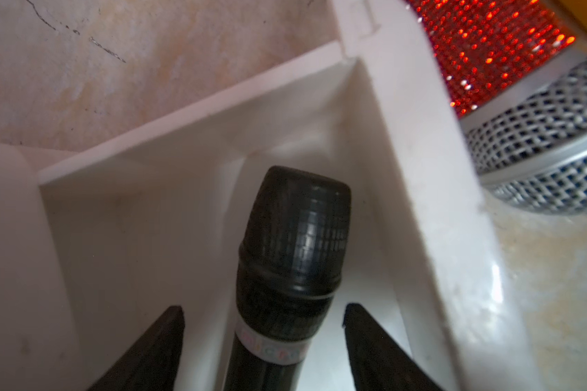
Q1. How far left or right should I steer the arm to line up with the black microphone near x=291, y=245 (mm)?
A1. right by 10 mm

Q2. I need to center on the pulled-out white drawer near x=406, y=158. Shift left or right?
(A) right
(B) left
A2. A

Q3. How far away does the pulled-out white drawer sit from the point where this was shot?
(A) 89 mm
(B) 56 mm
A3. B

